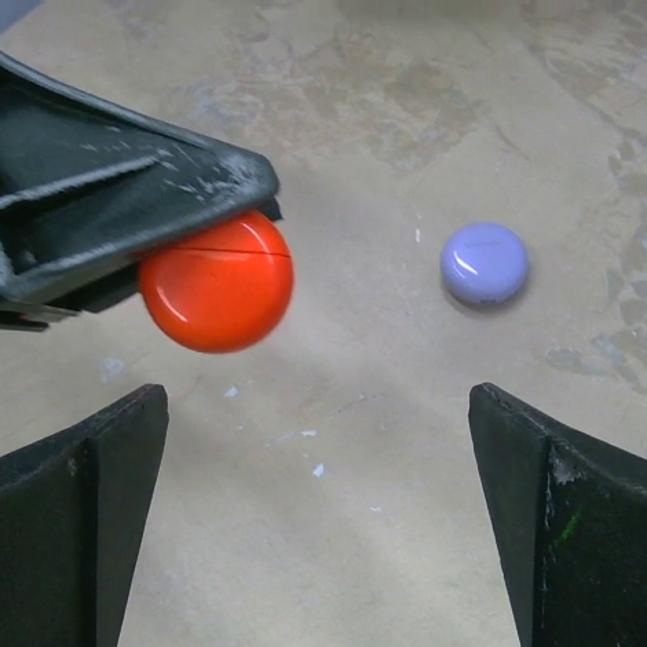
**Question:** Taking max over x of the image's centre point and the red-orange round charging case at (216, 289), which would be picked, the centre or the object?
**Answer:** the centre

**Question:** Hit the red-orange round charging case at (216, 289) sideways toward the farthest side edge of the frame. Which way is that, right or left?
**Answer:** right

